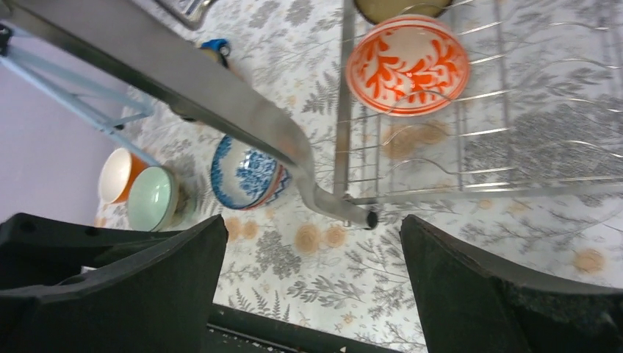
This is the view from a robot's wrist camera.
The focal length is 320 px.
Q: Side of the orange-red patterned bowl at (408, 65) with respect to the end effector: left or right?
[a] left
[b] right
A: [b] right
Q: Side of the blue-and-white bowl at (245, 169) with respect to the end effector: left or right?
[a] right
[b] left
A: [b] left
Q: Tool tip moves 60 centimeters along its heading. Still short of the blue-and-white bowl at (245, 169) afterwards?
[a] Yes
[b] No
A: [b] No
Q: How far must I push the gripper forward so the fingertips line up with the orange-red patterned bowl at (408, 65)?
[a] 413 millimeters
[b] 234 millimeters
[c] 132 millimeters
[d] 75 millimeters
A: [b] 234 millimeters
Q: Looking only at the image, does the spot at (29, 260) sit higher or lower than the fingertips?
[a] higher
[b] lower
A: [b] lower
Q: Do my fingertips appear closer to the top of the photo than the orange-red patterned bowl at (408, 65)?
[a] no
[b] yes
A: [a] no
